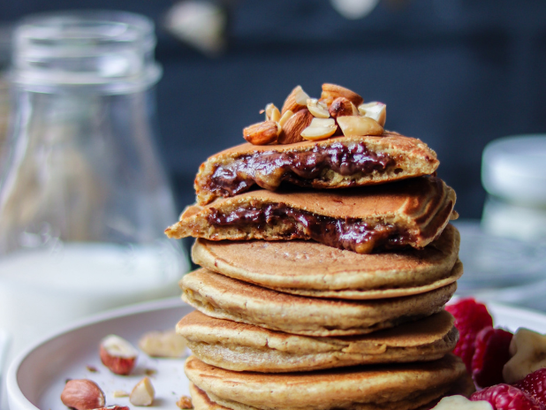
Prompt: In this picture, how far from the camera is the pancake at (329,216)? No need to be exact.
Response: 329 millimeters

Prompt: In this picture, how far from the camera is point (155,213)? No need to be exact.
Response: 525 millimeters

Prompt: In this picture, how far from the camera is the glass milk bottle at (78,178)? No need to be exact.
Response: 513 millimeters

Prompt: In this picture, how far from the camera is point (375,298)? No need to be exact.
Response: 318 millimeters

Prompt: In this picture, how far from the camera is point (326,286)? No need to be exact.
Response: 316 millimeters

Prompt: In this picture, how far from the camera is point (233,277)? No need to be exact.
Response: 335 millimeters

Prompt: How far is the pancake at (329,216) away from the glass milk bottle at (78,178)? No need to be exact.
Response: 219 millimeters

